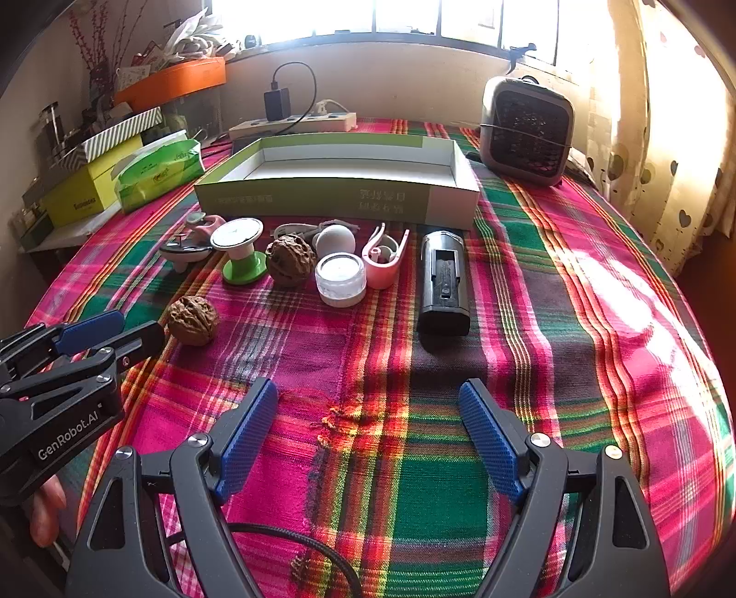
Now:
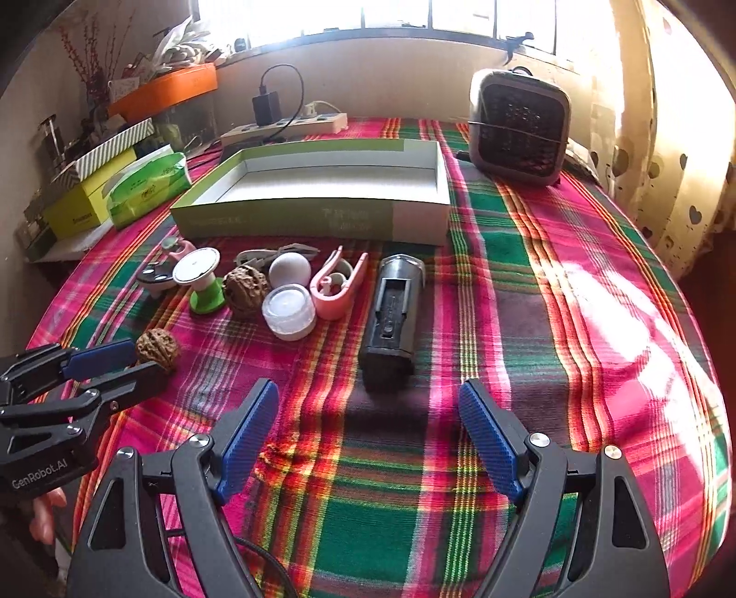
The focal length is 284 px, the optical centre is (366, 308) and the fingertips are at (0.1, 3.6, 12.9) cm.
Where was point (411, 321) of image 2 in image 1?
[463, 286]
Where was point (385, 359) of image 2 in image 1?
[447, 317]
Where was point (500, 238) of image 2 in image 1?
[518, 227]
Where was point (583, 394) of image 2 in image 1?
[606, 355]
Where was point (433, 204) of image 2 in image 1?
[465, 190]
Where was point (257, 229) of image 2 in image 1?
[286, 210]
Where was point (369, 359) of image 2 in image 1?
[431, 318]
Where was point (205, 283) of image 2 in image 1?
[245, 251]
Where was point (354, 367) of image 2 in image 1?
[410, 330]
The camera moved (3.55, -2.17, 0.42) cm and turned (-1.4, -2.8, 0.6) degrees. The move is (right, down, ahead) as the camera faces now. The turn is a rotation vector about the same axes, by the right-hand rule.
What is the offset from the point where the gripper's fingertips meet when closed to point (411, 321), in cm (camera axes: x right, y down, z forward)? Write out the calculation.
Match in image 1: (463, 286)
Lens distortion: small
Without the rotation = (463, 286) rotated by (1.4, 2.8, -0.6) degrees = (479, 277)
Disparity in x = 479 − 411 = 68 px
Pixels from centre = 479 − 366 = 113 px
Depth = (focal length × move right − pixels from centre × move ahead) ÷ disparity = (284 × 3.55 − 113 × 0.42) ÷ 68 = (1008.2 − 47.46) ÷ 68 = 960.74 ÷ 68 = 14.1 cm
Right of the camera = (x − centre x) × depth ÷ focal length = (411 − 366) × 14.1 ÷ 284 = 2.2 cm
Down from the camera = (y − centre y) × depth ÷ focal length = (321 − 308) × 14.1 ÷ 284 = 0.6 cm
From the fingertips = (right, down, depth) − fingertips = (2.2, 0.6, 14.1) − (0.1, 3.6, 12.9) = (2.1, -3.0, 1.2) cm
Between the fingers? no
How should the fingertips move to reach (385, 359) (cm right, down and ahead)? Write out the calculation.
Match in image 1: (447, 317)
Lens distortion: small
Without the rotation = (447, 317) rotated by (1.4, 2.8, -0.6) degrees = (462, 309)
Disparity in x = 462 − 385 = 77 px
Pixels from centre = 462 − 366 = 96 px
Depth = (focal length × move right − pixels from centre × move ahead) ÷ disparity = (284 × 3.55 − 96 × 0.42) ÷ 77 = (1008.2 − 40.32) ÷ 77 = 967.88 ÷ 77 = 12.6 cm
Right of the camera = (x − centre x) × depth ÷ focal length = (385 − 366) × 12.6 ÷ 284 = 0.8 cm
Down from the camera = (y − centre y) × depth ÷ focal length = (359 − 308) × 12.6 ÷ 284 = 2.3 cm
From the fingertips = (right, down, depth) − fingertips = (0.8, 2.3, 12.6) − (0.1, 3.6, 12.9) = (0.7, -1.3, -0.3) cm
Between the fingers? maybe
